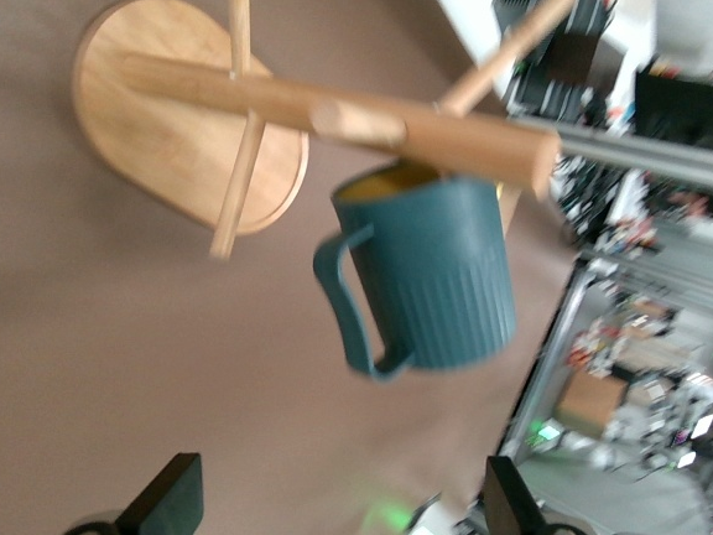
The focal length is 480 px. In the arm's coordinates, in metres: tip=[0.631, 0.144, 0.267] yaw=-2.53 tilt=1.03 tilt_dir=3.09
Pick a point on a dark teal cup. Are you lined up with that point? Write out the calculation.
Dark teal cup: pixel (437, 271)
Going straight down, the gripper lands at: (11, 229)
Gap right in the image: about 0.086 m
Gap up in the image: about 0.023 m (as if seen from straight overhead; perspective puts the point's pixel below the landing spot)
Image right, in the arm's axes = (cos(yaw), sin(yaw)) = (cos(-2.53), sin(-2.53)) = (-0.819, -0.574)
Image up, in the arm's axes = (-sin(yaw), cos(yaw)) = (0.574, -0.819)
Move = gap right * image right + gap up * image up = 0.086 * (-0.819, -0.574) + 0.023 * (0.574, -0.819) = (-0.057, -0.068) m
New position = tip + move = (0.631, 0.144) + (-0.057, -0.068) = (0.574, 0.076) m
Length of the move = sqrt((-0.057)^2 + (-0.068)^2) = 0.089 m
Lined up (within 0.02 m)? 0.089 >= 0.02, so no
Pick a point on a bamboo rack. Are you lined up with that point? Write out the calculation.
Bamboo rack: pixel (186, 128)
Going straight down, the gripper lands at: (11, 229)
Gap right in the image: about 0.132 m
Gap up in the image: about 0.026 m
Image right, in the arm's axes = (cos(yaw), sin(yaw)) = (cos(-2.53), sin(-2.53)) = (-0.819, -0.574)
Image up, in the arm's axes = (-sin(yaw), cos(yaw)) = (0.574, -0.819)
Move = gap right * image right + gap up * image up = 0.132 * (-0.819, -0.574) + 0.026 * (0.574, -0.819) = (-0.093, -0.097) m
New position = tip + move = (0.631, 0.144) + (-0.093, -0.097) = (0.538, 0.047) m
Length of the move = sqrt((-0.093)^2 + (-0.097)^2) = 0.134 m
Lined up (within 0.02 m)? 0.134 >= 0.02, so no
